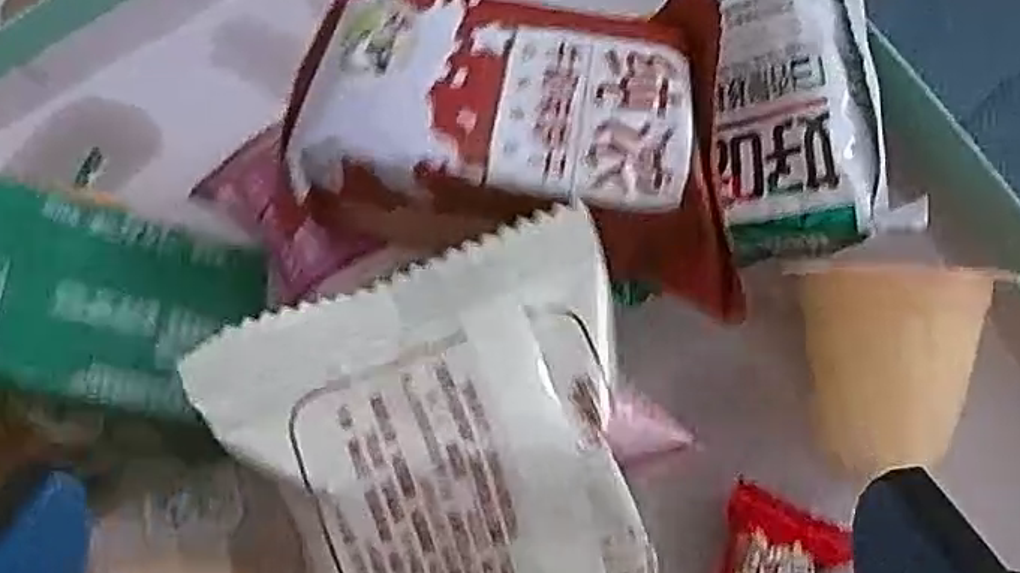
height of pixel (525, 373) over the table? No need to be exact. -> approximately 5 centimetres
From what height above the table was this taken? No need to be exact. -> approximately 19 centimetres
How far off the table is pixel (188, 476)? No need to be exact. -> approximately 4 centimetres
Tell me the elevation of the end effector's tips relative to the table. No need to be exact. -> approximately 6 centimetres
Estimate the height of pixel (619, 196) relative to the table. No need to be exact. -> approximately 6 centimetres
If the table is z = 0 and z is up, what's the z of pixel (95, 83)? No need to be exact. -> approximately 0 centimetres
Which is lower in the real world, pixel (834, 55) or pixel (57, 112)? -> pixel (57, 112)
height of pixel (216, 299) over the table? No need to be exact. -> approximately 4 centimetres
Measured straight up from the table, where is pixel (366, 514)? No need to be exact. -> approximately 5 centimetres
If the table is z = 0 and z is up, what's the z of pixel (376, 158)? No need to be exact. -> approximately 6 centimetres
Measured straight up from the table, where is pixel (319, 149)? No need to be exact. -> approximately 6 centimetres
